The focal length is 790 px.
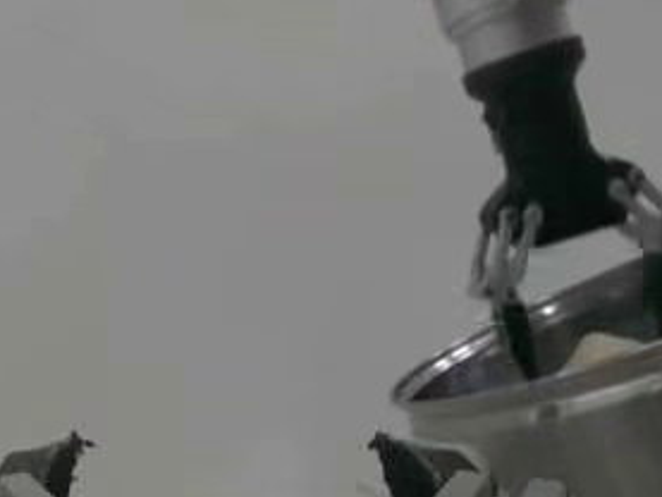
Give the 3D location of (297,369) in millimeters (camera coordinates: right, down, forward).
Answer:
(-32, 108, 707)

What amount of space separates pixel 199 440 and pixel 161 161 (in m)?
0.249

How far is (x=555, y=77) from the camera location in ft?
1.477

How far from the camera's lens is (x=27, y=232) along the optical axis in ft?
2.127

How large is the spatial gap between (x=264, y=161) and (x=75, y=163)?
0.554 ft

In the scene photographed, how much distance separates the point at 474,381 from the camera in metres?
0.521

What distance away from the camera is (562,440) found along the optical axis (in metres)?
0.332

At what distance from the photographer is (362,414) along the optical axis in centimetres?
72.0

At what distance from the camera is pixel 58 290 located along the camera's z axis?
65.4cm

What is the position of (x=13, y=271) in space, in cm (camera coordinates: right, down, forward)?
(-27.4, 1.9, 64.2)

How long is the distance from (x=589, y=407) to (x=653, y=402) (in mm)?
22

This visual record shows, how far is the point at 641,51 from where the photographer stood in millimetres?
824

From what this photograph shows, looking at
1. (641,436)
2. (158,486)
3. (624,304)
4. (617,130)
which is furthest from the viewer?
(617,130)

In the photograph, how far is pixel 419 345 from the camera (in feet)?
2.420

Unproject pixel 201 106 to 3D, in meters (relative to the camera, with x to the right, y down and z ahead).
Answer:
(-0.118, -0.128, 0.703)

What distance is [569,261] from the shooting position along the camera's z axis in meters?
0.788

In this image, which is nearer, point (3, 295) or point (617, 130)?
point (3, 295)

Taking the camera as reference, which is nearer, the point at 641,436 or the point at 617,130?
the point at 641,436

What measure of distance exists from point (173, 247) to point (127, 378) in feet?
0.401

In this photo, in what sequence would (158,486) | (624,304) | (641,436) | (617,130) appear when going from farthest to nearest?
(617,130), (158,486), (624,304), (641,436)

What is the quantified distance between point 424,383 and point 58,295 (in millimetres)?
335

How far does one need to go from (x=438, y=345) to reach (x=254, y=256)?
0.187m

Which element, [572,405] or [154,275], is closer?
[572,405]
